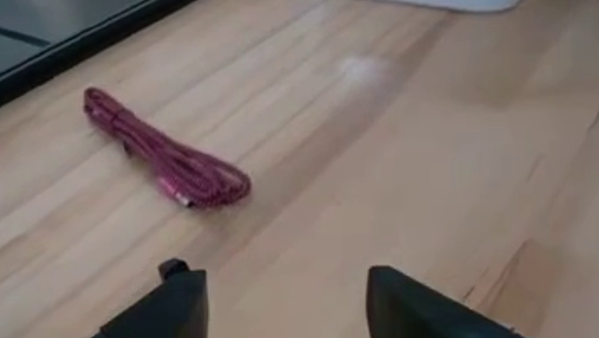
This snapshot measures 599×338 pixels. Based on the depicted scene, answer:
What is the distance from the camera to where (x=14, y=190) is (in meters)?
0.324

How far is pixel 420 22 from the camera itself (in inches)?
18.31

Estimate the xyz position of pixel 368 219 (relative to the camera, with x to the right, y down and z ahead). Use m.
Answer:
(0.034, 0.026, 0.278)

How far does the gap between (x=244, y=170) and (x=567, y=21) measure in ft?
0.939

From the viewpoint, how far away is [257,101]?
38.6 centimetres

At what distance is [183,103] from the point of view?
15.51 inches

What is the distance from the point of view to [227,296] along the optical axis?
239 mm

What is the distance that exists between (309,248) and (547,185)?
0.127m

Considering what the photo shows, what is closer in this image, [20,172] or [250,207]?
[250,207]

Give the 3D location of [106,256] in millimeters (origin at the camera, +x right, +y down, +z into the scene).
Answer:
(-99, 45, 269)

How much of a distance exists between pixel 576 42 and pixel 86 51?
39.3cm

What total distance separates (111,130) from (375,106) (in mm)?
177

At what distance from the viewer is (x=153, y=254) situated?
0.268 meters

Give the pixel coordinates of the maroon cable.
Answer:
(166, 153)

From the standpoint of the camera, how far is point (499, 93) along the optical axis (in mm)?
366

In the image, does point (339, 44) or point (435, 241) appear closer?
point (435, 241)

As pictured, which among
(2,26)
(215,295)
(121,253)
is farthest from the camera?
(2,26)

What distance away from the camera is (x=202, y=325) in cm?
9.3
